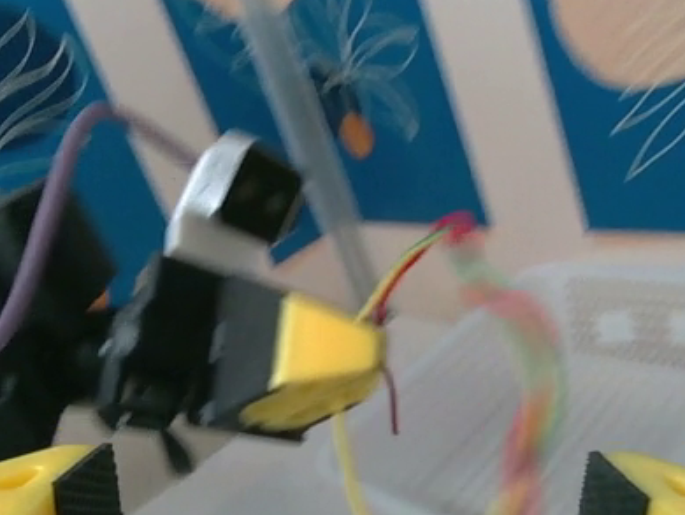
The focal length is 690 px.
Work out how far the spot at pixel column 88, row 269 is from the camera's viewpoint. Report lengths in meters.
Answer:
0.332 meters, roughly.
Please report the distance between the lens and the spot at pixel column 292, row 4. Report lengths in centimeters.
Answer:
I'd say 88.2 centimeters.
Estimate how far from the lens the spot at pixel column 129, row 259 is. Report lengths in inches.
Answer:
Approximately 32.9 inches.
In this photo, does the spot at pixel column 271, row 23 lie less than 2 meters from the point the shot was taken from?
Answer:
Yes
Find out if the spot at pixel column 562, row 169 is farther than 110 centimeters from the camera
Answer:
No
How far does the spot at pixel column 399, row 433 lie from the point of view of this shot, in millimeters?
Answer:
It's about 601 millimeters away.
